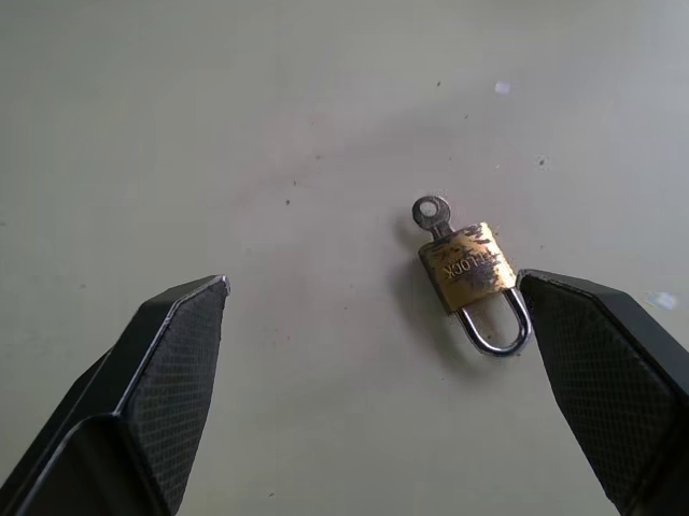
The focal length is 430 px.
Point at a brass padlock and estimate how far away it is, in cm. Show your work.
Position in the image: (467, 268)
Endpoints: (431, 196), (510, 353)
Apparent size = sqrt((510 - 431)**2 + (353 - 196)**2) = 176 px
True size ~ 5.5 cm
Distance = focal length * true size / apparent size = 430 * 5.5 / 176 = 13.4 cm
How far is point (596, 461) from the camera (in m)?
0.07
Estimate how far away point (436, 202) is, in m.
0.14
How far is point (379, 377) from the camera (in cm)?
12.5
